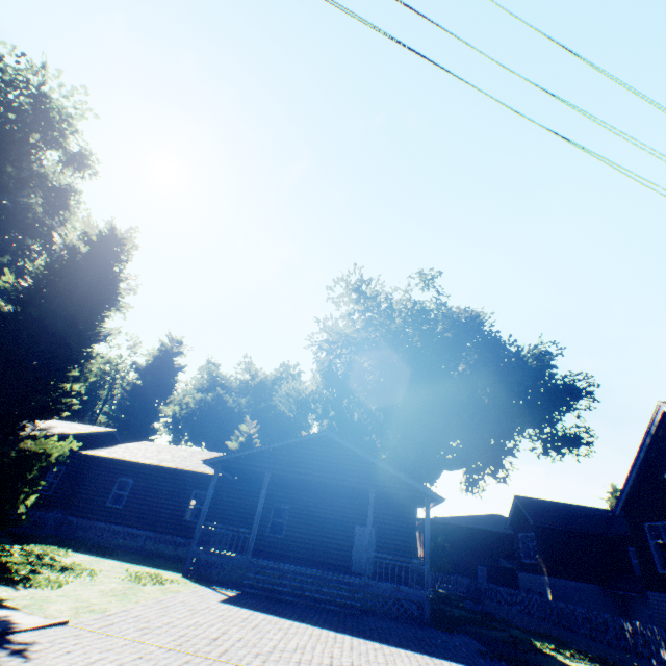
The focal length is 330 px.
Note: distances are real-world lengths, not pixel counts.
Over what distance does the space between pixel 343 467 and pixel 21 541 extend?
14.9 meters

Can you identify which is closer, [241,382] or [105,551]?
[105,551]

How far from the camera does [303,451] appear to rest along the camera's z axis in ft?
53.9

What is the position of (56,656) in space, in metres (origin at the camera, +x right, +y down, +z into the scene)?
(-4.11, 4.80, 4.95)

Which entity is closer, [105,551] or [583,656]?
[583,656]

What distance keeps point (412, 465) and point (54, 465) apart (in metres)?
26.8

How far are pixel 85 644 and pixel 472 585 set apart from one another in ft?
117

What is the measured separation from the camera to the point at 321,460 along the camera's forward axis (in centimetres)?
1616

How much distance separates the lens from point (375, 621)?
11.8 metres

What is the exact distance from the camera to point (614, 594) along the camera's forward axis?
23.9m

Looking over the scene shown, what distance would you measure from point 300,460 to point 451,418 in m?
21.3

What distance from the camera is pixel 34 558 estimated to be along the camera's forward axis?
12.2m

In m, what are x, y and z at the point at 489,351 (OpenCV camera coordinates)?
(16.20, 1.88, 34.44)

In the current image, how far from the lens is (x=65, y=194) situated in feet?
122

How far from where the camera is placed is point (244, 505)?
19766 mm

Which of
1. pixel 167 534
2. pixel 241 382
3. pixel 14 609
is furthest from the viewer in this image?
pixel 241 382

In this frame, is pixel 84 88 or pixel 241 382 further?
pixel 241 382

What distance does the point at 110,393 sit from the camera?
49312 millimetres

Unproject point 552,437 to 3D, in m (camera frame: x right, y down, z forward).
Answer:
(21.11, 10.08, 32.09)

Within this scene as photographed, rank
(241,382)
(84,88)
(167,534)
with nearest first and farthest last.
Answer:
1. (167,534)
2. (84,88)
3. (241,382)

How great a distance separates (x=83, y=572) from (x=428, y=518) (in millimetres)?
12967

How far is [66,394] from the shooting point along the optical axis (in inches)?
491

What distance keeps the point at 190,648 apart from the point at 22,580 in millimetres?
6202
